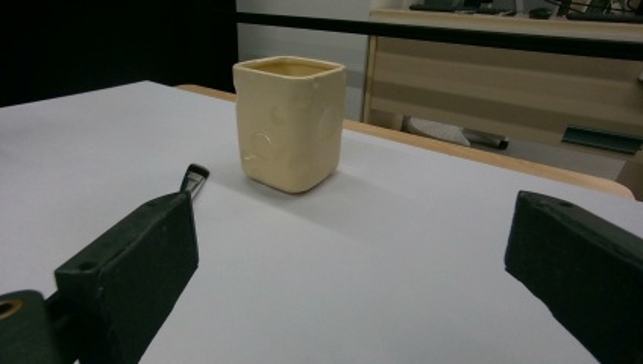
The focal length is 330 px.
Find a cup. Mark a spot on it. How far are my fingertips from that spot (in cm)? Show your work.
Where the fingertips would meet: pixel (347, 200), depth ≈ 11.2 cm
Cup: pixel (291, 87), depth ≈ 25.3 cm
Forward = object depth - fingertip depth = 25.3 - 11.2 = 14.1 cm
Right of the fingertips ≈ -3.1 cm
Down from the fingertips ≈ -7.9 cm
Distance = √(forward² + right² + down²) = √(14.1² + (-3.1)² + (-7.9)²) = 16.5 cm
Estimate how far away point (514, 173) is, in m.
0.37
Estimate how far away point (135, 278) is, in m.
0.07
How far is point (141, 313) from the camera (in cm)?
6.7
